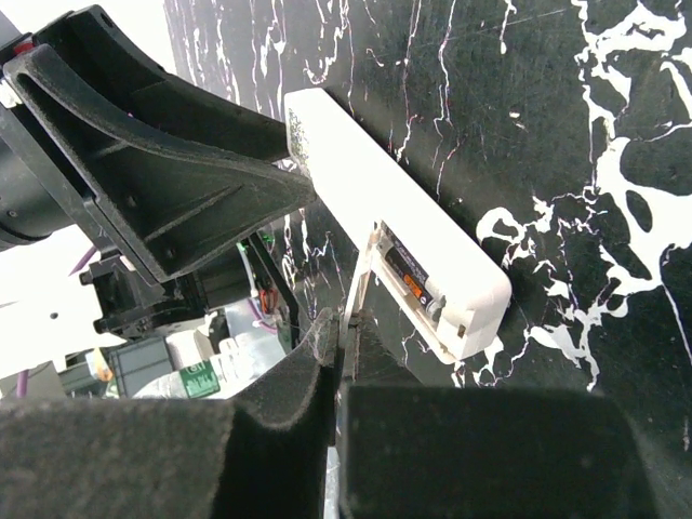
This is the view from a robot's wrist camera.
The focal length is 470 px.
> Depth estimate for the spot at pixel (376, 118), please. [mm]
Its depth is about 195 mm.
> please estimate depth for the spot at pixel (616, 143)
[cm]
Roughly 10.2 cm.
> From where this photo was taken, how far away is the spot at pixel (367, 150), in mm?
Maybe 188 mm.
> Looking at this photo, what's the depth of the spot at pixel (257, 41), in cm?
That's 29.9 cm.
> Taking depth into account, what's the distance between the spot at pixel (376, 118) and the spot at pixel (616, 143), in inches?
Somewhere around 4.3 in.
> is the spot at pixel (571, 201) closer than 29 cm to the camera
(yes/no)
Yes.
